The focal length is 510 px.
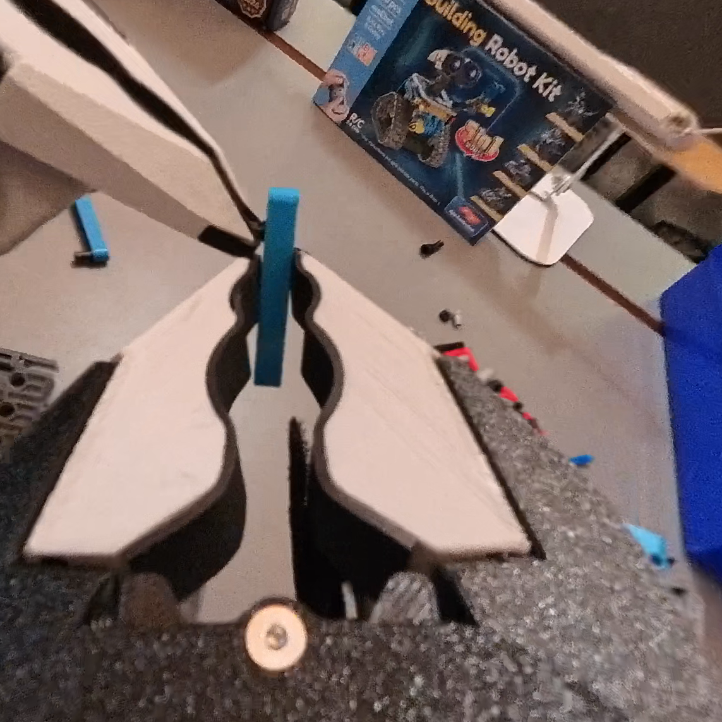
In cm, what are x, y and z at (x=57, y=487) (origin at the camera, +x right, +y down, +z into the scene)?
(-4.3, 1.8, 6.7)

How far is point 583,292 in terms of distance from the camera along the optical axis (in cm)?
45.1

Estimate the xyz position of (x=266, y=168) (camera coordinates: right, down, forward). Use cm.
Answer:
(-6.8, -13.5, 33.8)

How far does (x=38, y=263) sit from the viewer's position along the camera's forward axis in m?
0.218

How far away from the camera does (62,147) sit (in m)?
0.090

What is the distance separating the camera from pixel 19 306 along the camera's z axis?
20.4 centimetres

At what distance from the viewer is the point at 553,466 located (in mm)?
81

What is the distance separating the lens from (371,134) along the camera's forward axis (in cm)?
40.4

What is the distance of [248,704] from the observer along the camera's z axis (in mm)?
49

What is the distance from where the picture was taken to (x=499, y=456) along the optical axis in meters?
0.082

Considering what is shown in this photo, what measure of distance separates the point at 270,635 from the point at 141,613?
0.015 metres

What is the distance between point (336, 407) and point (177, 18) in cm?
44.7

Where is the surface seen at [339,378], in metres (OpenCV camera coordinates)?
(-0.005, 0.003, 0.092)

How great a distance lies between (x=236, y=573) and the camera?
200mm
